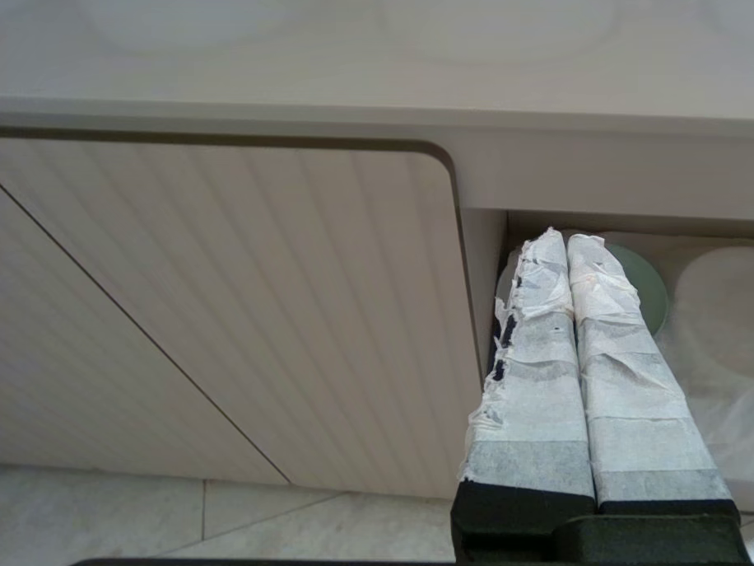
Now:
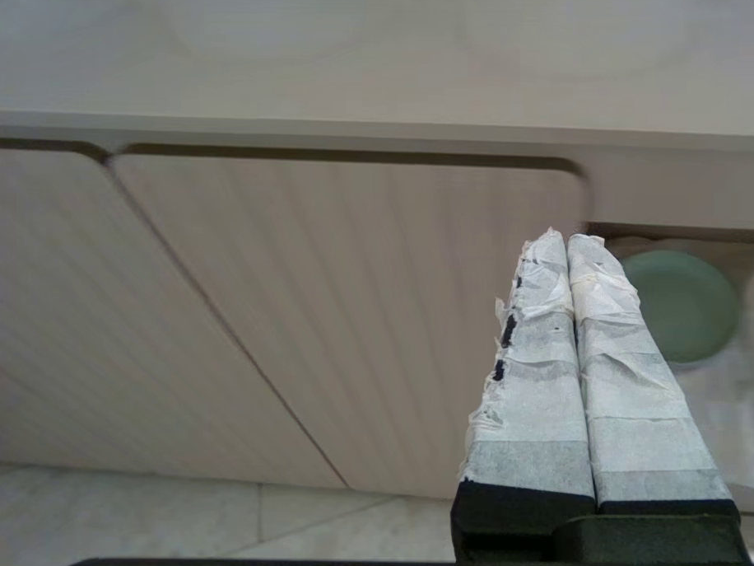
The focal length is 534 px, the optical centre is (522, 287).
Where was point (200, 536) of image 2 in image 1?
[143, 534]
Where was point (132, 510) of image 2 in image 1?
[76, 508]
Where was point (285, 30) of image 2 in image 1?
[160, 15]
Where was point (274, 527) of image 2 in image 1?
[218, 524]
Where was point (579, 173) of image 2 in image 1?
[439, 157]
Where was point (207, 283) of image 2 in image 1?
[97, 274]
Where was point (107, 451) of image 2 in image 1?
[45, 448]
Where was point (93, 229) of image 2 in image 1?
out of view
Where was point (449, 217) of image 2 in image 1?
[318, 204]
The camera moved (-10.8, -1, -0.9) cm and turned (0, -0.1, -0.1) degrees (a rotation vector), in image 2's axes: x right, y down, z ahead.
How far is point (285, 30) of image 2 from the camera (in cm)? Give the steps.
Match in image 1: (160, 15)
Lens distortion: small
Without the rotation = (160, 15) rotated by (0, 0.1, 0.1) degrees = (162, 15)
Disparity in x = 162 - 285 = -123 px
Pixels from centre = 162 - 522 = -360 px
Depth = (focal length * move right - pixels from centre * move ahead) / disparity = (534 * (-10.8) - (-360) * (-0.9)) / (-123) = (-5767.2 - 324) / (-123) = -6091.2 / (-123) = 49.5 cm
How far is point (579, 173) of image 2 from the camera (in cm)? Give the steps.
Match in image 1: (439, 157)
Lens distortion: small
Without the rotation = (439, 157) rotated by (0, 0.1, 0.1) degrees = (440, 157)
Disparity in x = 440 - 579 = -139 px
Pixels from centre = 440 - 522 = -82 px
Depth = (focal length * move right - pixels from centre * move ahead) / disparity = (534 * (-10.8) - (-82) * (-0.9)) / (-139) = (-5767.2 - 73.8) / (-139) = -5841 / (-139) = 42.0 cm
